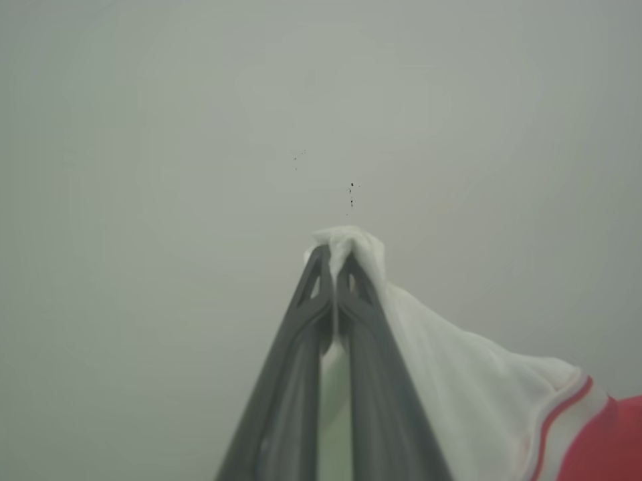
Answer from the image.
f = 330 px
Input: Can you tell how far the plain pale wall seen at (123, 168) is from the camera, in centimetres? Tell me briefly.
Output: Looks like 45.5 centimeters.
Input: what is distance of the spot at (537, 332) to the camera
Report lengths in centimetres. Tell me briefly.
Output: Approximately 50.8 centimeters.
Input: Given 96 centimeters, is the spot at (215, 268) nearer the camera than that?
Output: yes
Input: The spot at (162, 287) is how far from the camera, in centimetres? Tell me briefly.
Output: Somewhere near 45.6 centimeters.
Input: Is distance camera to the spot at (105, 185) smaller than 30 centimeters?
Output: no
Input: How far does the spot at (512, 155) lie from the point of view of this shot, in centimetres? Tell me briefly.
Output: Maybe 51.4 centimeters.
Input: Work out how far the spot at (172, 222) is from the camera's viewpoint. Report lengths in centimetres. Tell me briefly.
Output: I'd estimate 46.0 centimeters.
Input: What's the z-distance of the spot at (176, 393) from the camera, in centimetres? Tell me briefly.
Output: The depth is 45.4 centimeters.
